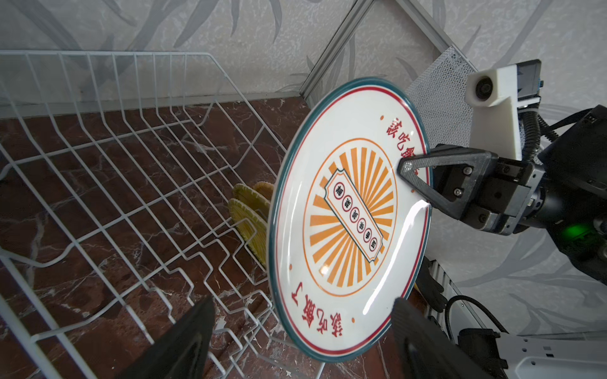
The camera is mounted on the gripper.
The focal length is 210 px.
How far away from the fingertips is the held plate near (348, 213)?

0.089 m

